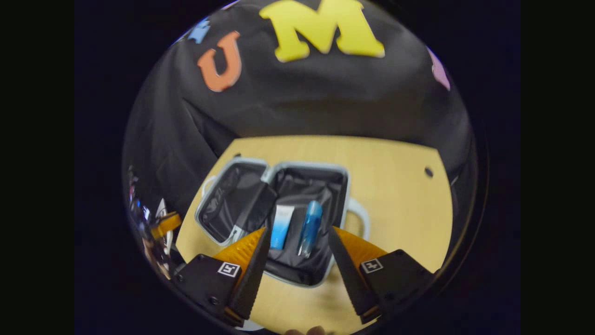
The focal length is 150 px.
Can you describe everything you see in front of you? An open case with a dark lining sits in front of my gripper, holding a blue and white tube and a blue bottle-like item. It rests on a light wooden surface, with a black cloth behind it. Colourful letters, including an orange U and a yellow M, are on the cloth.
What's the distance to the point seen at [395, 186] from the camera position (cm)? About 36.0 centimeters
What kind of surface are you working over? I'm working over a light wooden tabletop.
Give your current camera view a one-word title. Toiletries
